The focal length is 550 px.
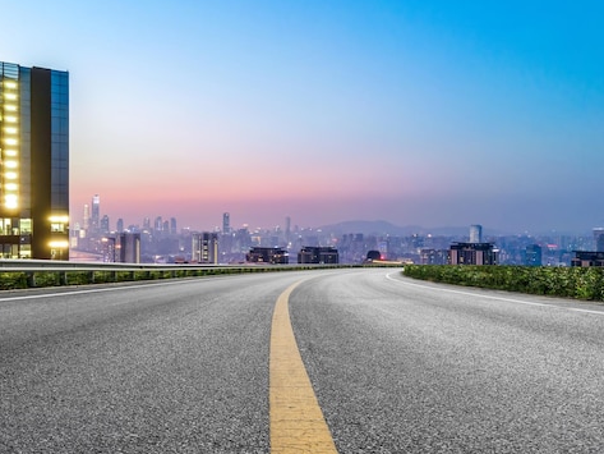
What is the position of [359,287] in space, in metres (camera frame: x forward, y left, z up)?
(18.21, -1.89, -1.98)

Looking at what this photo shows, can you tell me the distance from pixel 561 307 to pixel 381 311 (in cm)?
366

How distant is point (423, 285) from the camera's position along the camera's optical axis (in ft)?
71.4

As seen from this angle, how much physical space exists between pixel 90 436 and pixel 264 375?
1517 millimetres

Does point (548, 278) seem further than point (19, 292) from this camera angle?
Yes

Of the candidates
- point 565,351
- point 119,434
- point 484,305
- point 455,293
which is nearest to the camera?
point 119,434

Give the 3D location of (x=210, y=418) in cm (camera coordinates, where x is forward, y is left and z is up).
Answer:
(267, 45, -93)

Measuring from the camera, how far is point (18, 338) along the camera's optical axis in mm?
5238

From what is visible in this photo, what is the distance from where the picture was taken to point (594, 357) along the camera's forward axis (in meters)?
4.68

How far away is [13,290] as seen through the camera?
41.2 ft

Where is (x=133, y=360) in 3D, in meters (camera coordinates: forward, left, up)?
(4.26, 1.31, -1.03)

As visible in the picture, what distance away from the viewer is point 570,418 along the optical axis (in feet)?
9.11

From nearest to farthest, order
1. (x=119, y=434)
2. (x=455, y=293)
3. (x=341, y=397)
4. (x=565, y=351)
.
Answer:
1. (x=119, y=434)
2. (x=341, y=397)
3. (x=565, y=351)
4. (x=455, y=293)

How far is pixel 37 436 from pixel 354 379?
1.99 meters

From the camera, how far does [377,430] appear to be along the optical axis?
2.52 metres

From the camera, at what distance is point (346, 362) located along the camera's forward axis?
4292 millimetres

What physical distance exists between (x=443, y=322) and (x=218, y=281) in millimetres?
14922

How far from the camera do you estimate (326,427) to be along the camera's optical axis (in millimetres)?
2544

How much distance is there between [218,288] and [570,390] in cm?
1276

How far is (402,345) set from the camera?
522 cm

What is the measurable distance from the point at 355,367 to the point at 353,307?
5559 mm

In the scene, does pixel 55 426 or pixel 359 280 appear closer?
pixel 55 426

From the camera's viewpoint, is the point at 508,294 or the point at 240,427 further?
the point at 508,294
